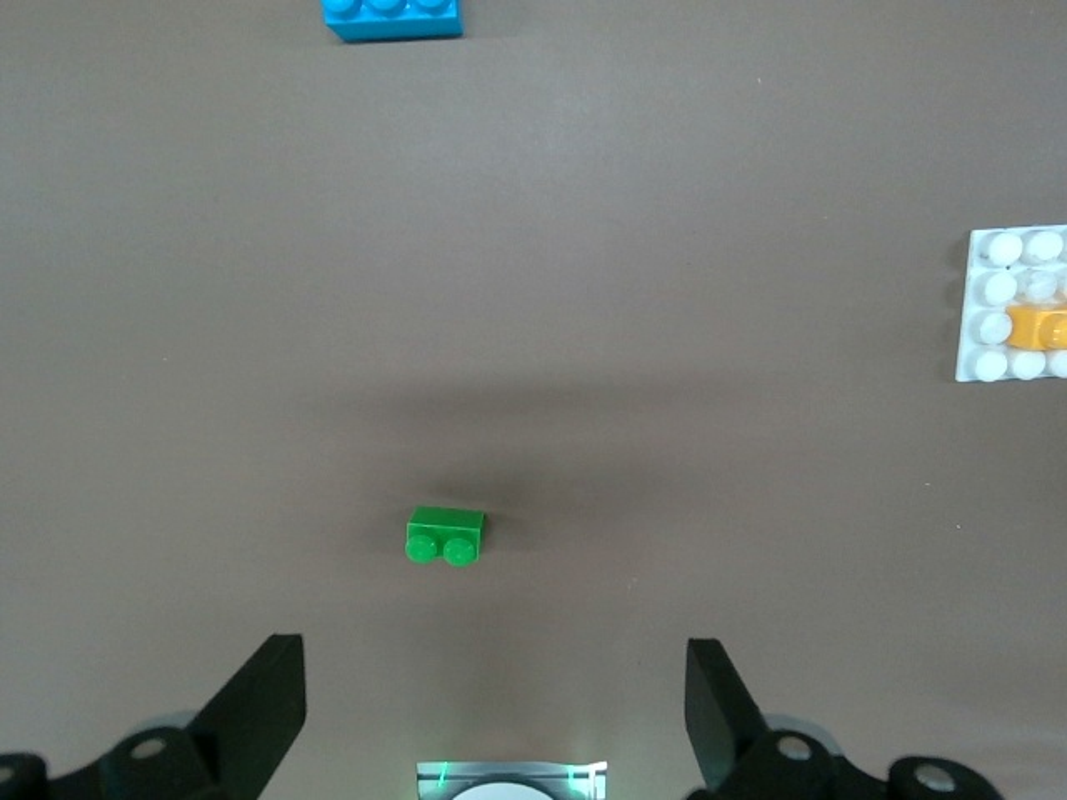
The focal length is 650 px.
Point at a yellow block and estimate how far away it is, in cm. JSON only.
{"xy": [1039, 329], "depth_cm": 51.4}
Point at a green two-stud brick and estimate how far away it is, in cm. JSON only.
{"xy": [445, 534], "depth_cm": 54.0}
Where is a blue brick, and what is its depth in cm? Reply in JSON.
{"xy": [375, 25], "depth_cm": 45.7}
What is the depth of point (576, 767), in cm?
65.5
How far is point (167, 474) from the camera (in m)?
0.571
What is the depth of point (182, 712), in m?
0.635
